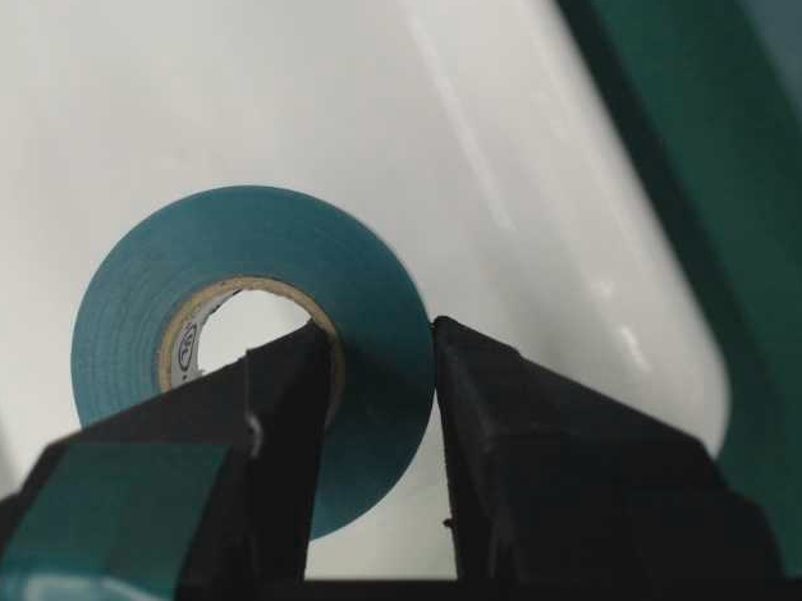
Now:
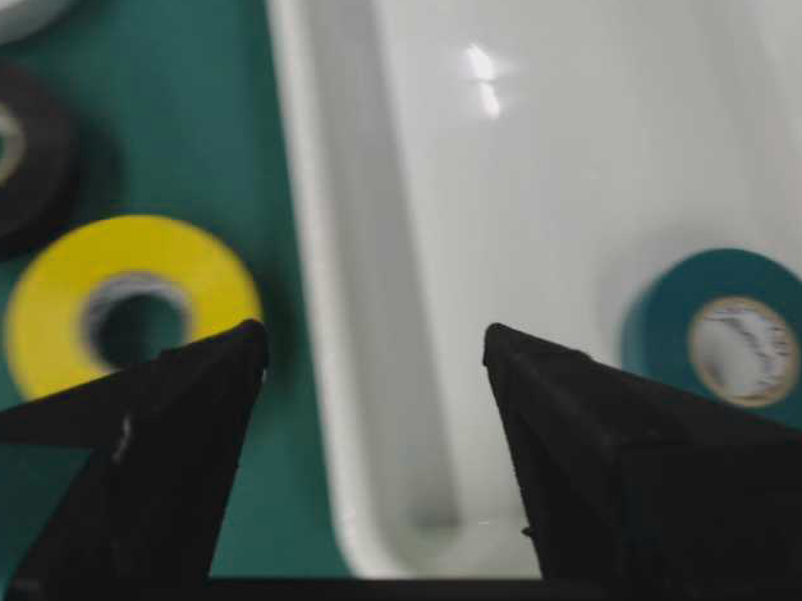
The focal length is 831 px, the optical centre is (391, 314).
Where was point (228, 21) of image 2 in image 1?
out of view
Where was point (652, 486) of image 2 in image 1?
on the gripper
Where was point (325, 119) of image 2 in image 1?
out of view
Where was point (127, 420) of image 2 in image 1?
on the gripper
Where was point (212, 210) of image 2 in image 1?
out of view
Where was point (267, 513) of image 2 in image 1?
out of view
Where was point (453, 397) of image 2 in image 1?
hidden
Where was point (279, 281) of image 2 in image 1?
out of view
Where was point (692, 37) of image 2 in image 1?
out of view
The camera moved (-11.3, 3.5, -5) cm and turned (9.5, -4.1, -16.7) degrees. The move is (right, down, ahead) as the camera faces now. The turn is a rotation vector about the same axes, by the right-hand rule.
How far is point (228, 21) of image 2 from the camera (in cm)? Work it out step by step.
Same point in image 1: out of view, so can't triangulate
Depth ≈ 31.1 cm
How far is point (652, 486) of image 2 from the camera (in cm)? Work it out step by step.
Same point in image 1: it moves with the camera, so can't triangulate
Depth ≈ 8.4 cm
